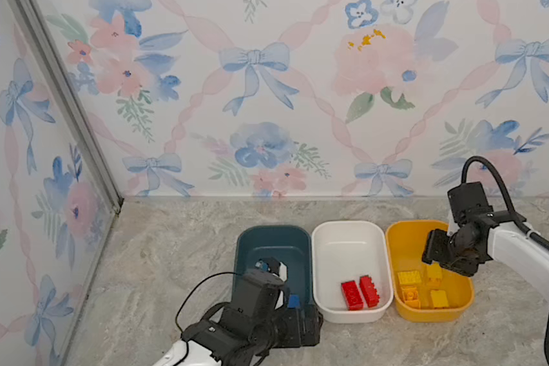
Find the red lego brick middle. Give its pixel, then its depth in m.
(372, 297), 1.024 m
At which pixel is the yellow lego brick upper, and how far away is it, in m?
(409, 280), 1.054 m
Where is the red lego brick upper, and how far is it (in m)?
(354, 302), 1.023 m
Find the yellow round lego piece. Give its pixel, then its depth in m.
(409, 293), 1.006 m
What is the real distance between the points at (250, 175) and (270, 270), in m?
0.497
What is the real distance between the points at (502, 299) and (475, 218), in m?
0.345
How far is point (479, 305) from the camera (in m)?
1.035
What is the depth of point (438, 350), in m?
0.972
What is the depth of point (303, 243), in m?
1.064
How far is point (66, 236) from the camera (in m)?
1.057
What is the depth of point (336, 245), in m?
1.120
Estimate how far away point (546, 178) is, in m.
1.233
